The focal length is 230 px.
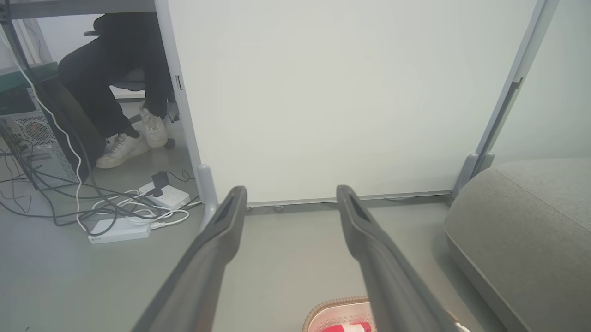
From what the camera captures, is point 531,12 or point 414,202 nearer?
point 531,12

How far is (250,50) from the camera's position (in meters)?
0.55

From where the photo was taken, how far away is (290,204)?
820 millimetres

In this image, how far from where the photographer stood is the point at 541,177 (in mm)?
449

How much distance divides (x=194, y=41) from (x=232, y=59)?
3.59 inches

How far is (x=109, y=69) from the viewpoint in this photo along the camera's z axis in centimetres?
100.5

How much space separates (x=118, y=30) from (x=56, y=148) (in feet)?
1.90

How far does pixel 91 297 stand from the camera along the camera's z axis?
566mm

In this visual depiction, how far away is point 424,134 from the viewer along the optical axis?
736mm

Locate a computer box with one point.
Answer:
[35, 138]

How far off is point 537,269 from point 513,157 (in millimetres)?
628

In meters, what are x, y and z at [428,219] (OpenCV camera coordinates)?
(0.485, 0.214, 0.812)

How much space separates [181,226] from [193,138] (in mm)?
353

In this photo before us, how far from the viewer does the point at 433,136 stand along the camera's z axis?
0.74 metres

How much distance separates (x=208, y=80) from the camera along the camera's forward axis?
572 millimetres

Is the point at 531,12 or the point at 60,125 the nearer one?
the point at 531,12

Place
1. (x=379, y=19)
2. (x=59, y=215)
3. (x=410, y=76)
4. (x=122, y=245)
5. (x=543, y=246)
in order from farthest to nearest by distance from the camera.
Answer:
(x=59, y=215) > (x=122, y=245) > (x=410, y=76) > (x=379, y=19) > (x=543, y=246)

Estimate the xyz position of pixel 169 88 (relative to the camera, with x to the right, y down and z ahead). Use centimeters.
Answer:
(-63.3, -36.6, 114.0)
